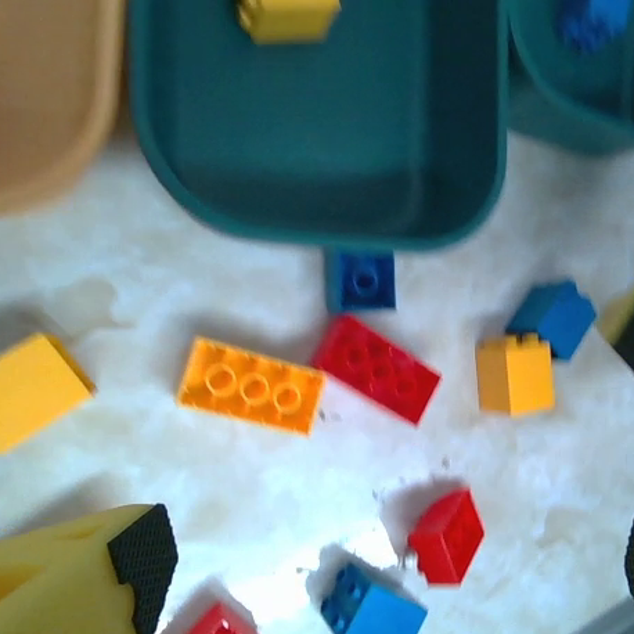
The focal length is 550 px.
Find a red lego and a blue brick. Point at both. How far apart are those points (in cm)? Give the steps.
Red lego: pixel (355, 353), depth ≈ 27.9 cm
Blue brick: pixel (375, 622), depth ≈ 26.9 cm
Offset across the image ≈ 13.3 cm
Depth offset = 27.9 − 26.9 = 1.0 cm
Total distance = √(offset across the image² + depth offset²) = √(13.3² + 1.0²) = 13.3 cm
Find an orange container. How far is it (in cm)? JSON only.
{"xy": [40, 58], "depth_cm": 23.5}
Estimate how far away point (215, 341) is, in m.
0.268
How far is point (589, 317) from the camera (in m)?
0.330
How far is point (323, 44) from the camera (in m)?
0.290
